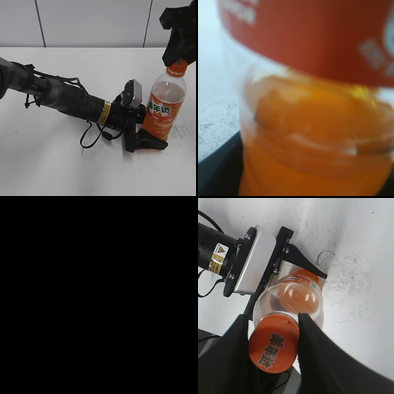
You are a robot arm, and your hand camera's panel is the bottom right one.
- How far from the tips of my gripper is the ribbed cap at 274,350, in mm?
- 17 mm.
